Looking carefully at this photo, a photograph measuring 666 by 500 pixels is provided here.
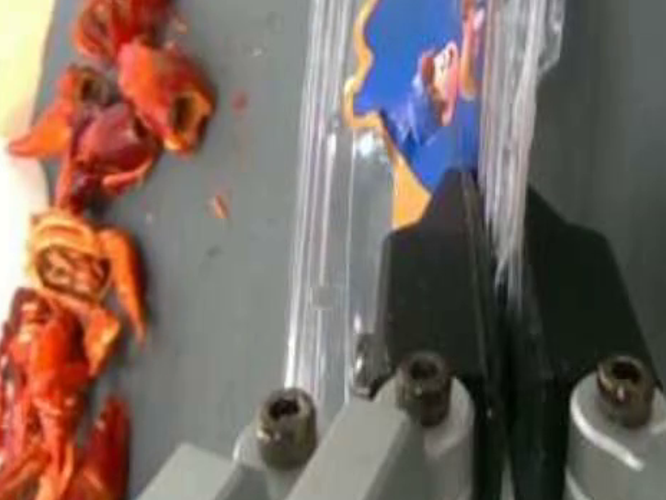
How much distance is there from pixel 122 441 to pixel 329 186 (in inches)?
5.66

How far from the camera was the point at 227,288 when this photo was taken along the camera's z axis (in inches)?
11.20

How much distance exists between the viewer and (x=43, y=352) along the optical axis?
350 millimetres

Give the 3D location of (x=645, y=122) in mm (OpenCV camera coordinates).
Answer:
(71, -21, 149)

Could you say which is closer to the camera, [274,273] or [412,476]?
[412,476]

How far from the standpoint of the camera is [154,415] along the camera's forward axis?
0.314 meters

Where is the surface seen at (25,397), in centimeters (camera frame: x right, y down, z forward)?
(-14.8, 5.3, 36.7)

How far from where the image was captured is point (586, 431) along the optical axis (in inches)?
3.39

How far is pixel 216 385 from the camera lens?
10.97 inches

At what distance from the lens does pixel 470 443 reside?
91 millimetres

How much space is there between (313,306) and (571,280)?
12.9 cm

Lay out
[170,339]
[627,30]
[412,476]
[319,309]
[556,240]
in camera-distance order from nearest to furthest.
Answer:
[412,476] → [556,240] → [627,30] → [319,309] → [170,339]

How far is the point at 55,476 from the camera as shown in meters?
0.337

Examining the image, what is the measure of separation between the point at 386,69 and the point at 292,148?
10.2cm

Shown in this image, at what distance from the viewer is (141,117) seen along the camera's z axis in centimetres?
32.2

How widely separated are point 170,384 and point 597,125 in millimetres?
207

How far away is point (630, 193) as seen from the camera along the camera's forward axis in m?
0.149

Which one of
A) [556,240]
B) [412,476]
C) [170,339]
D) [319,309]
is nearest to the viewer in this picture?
[412,476]

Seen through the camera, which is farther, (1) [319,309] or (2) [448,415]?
(1) [319,309]

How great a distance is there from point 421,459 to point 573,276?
3.7cm

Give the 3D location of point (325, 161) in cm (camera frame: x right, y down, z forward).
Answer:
(-0.2, -2.3, 24.1)

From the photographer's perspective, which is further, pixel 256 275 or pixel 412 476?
pixel 256 275

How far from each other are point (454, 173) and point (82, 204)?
0.956ft
